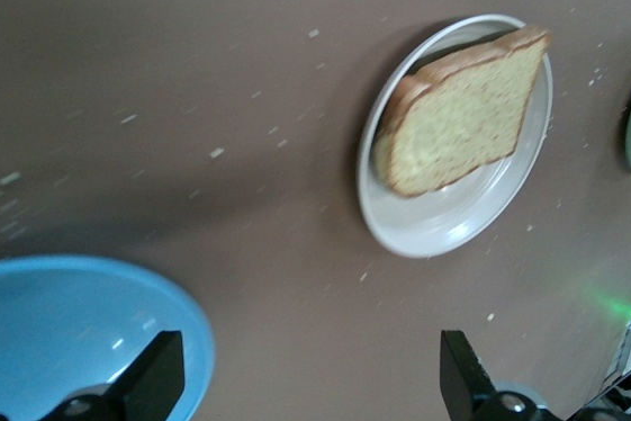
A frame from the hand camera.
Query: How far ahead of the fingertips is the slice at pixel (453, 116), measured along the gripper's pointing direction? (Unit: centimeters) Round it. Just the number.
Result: 16
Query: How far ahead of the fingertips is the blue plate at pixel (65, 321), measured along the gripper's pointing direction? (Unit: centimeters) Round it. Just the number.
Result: 8
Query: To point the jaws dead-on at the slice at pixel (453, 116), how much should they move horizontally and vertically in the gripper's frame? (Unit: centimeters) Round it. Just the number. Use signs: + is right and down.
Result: (9, -9)
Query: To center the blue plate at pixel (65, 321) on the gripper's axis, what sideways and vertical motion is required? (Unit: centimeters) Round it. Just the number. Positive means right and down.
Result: (-15, 3)
